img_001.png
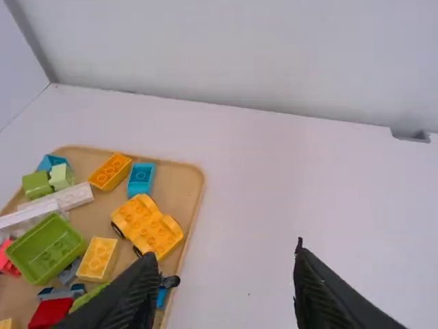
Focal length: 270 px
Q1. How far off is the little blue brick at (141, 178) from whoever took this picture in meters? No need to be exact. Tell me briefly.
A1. The little blue brick at (141, 178) sits 0.40m from the camera.

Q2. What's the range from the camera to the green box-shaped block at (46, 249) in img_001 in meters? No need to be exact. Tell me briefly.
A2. The green box-shaped block at (46, 249) in img_001 sits 0.32m from the camera.

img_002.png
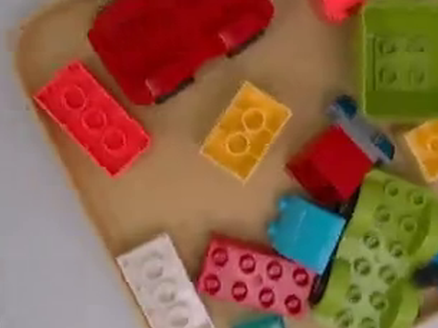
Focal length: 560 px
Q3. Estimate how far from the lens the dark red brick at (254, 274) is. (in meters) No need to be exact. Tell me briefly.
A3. The z-distance from the camera to the dark red brick at (254, 274) is 0.32m.

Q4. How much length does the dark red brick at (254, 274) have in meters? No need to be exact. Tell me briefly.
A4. The span of the dark red brick at (254, 274) along its longest direction is 0.06m.

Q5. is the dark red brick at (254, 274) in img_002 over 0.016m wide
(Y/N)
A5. Y

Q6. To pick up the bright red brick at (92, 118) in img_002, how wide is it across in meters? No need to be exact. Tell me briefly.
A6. The real width of the bright red brick at (92, 118) in img_002 is roughly 0.03m.

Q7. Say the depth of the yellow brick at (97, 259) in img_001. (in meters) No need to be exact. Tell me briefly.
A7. The estimated depth of the yellow brick at (97, 259) in img_001 from the camera is 0.32m.

